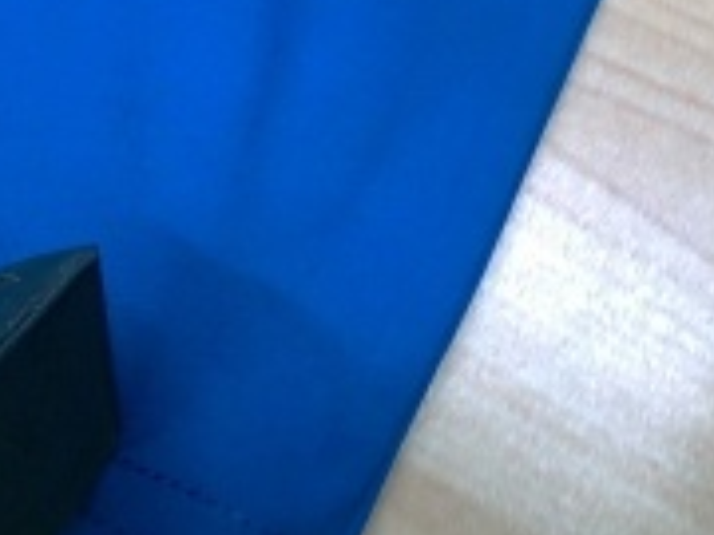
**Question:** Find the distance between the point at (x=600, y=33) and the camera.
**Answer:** About 11.8 cm.

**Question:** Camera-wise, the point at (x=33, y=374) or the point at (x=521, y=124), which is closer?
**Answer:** The point at (x=33, y=374).

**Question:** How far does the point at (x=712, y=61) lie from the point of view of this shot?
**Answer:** About 11.7 cm.

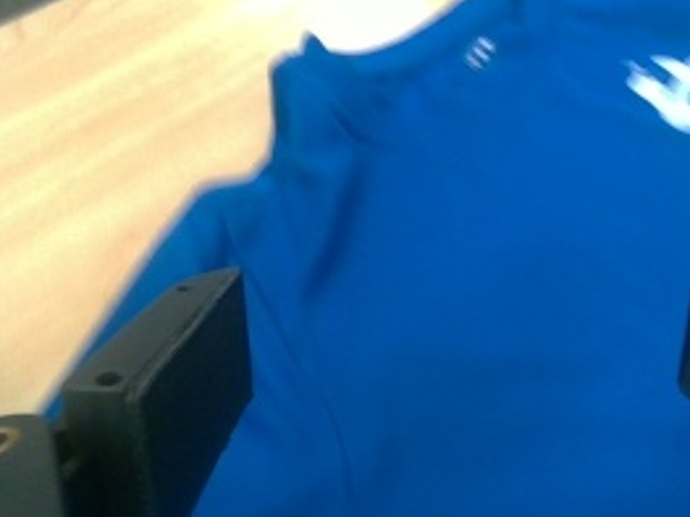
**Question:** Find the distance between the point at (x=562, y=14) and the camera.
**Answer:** About 25.3 cm.

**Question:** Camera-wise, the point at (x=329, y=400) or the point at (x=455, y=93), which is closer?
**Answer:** The point at (x=329, y=400).

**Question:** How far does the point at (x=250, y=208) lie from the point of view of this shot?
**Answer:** About 21.7 cm.

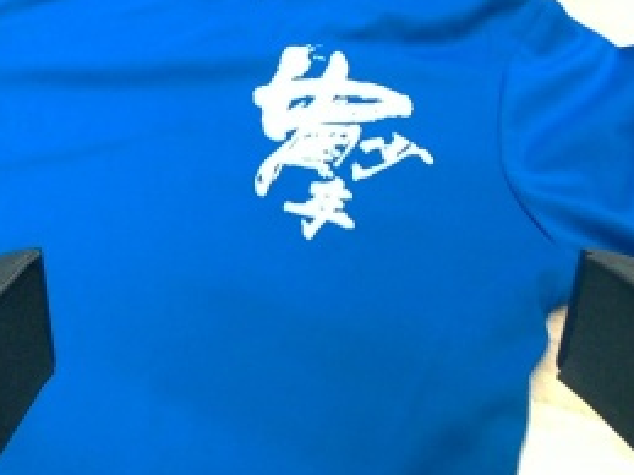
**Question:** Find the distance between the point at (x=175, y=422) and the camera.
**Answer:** About 15.4 cm.

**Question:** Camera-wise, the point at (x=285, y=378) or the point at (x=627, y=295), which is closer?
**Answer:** The point at (x=627, y=295).

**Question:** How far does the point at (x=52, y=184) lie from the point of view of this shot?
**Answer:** About 20.3 cm.

